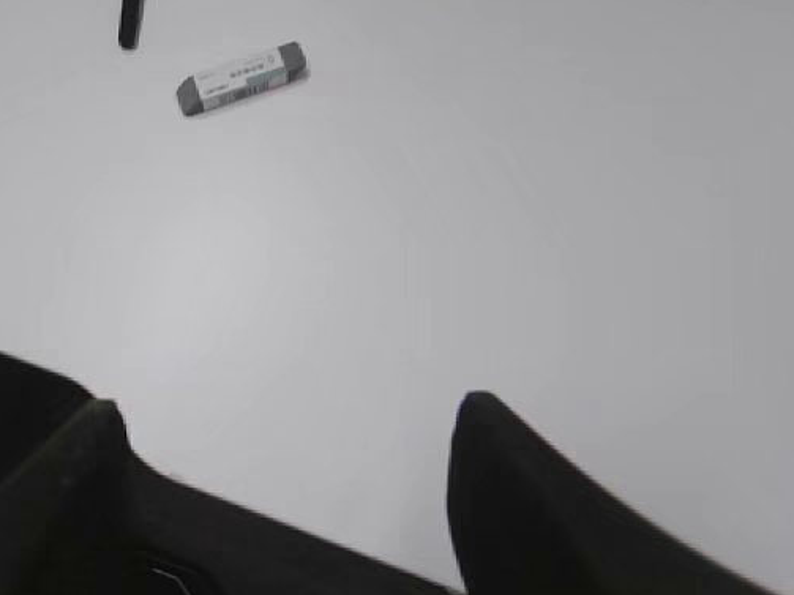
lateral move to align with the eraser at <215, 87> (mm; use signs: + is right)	-32
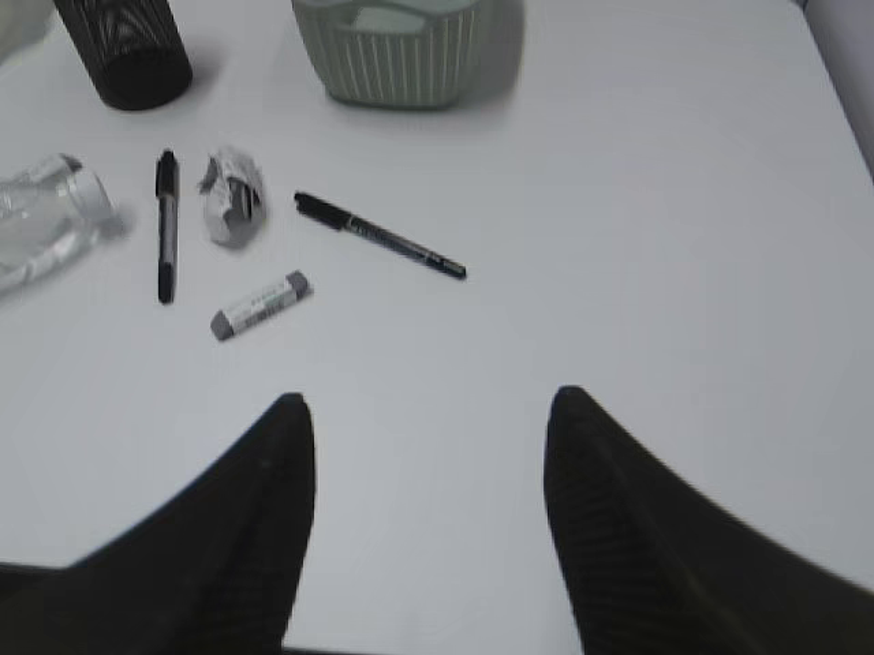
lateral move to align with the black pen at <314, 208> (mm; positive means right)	-76
